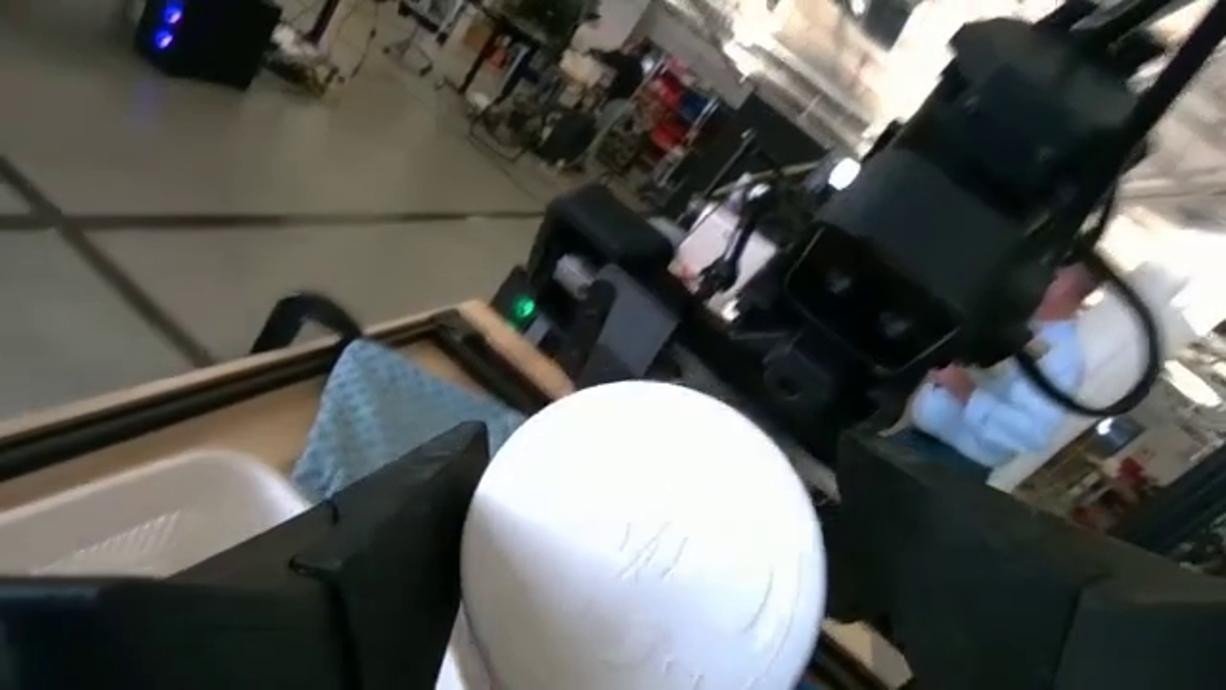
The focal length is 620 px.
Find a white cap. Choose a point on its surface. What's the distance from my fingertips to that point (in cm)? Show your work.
Where the fingertips would meet: pixel (674, 459), depth ≈ 11.0 cm
White cap: pixel (644, 554), depth ≈ 8.1 cm
Forward = object depth - fingertip depth = 8.1 - 11.0 = -2.9 cm
Right of the fingertips ≈ -0.7 cm
Down from the fingertips ≈ 0.8 cm
Straight-line distance = √(forward² + right² + down²) = √((-2.9)² + (-0.7)² + 0.8²) = 3.1 cm
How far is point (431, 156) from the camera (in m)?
4.38
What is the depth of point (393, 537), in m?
0.07
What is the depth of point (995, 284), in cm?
16.0
